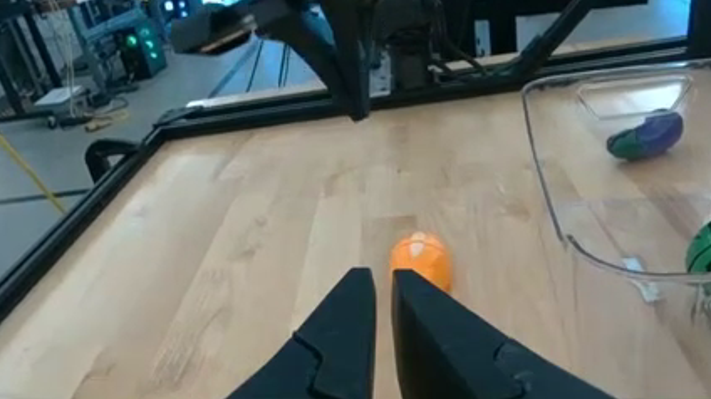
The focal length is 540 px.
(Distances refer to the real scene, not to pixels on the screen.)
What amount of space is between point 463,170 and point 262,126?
327mm

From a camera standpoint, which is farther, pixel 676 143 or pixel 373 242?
pixel 676 143

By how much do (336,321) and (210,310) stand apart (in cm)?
35.6

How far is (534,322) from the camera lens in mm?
350

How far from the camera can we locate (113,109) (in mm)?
3704

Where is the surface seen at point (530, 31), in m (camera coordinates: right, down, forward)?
(0.333, -0.321, 1.046)

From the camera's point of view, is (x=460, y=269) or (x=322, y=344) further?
(x=460, y=269)

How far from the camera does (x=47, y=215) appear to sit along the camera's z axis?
254.1 centimetres

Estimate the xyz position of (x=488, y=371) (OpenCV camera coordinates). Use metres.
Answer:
(0.016, 0.021, 0.066)

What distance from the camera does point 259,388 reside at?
61 mm

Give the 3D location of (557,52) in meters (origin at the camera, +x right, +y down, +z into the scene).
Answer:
(0.282, -0.205, 0.769)

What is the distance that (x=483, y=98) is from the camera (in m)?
0.713

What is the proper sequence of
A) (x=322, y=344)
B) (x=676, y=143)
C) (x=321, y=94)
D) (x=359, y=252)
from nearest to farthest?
(x=322, y=344) < (x=359, y=252) < (x=676, y=143) < (x=321, y=94)

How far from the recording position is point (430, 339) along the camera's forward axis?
0.077 m

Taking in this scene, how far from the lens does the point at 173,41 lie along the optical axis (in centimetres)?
32.2

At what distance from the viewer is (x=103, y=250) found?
521 mm

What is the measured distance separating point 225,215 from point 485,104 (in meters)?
0.358

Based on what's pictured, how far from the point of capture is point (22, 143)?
11.692ft

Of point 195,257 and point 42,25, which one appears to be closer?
point 195,257

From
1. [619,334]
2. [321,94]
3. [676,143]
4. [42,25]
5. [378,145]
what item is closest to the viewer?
[619,334]

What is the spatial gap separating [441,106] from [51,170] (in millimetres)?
2992

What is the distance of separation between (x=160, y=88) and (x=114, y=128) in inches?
28.85

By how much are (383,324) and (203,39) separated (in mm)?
216
